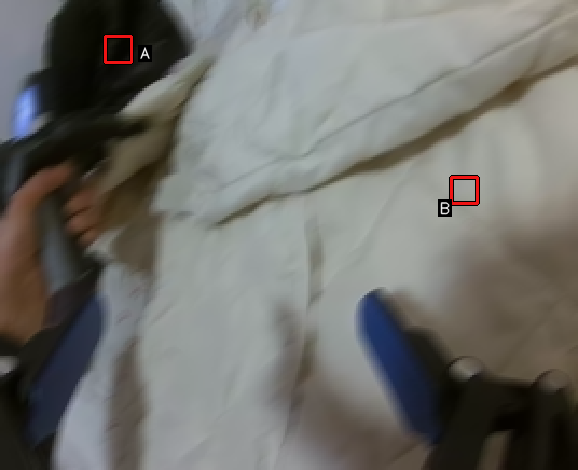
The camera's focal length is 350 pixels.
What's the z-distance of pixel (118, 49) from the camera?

56.1 centimetres

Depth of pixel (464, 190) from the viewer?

17.8 centimetres

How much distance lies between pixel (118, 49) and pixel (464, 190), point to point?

67.0 centimetres

